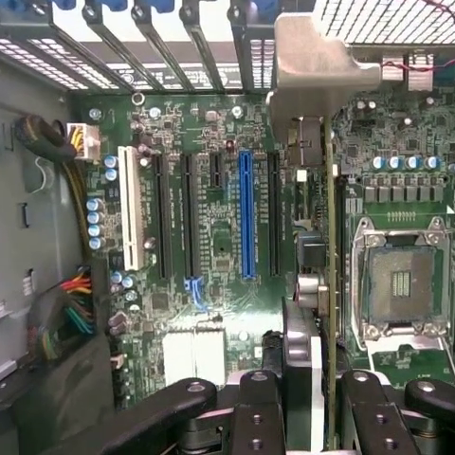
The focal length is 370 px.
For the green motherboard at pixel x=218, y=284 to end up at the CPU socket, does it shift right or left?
right
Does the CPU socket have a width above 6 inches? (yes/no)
no
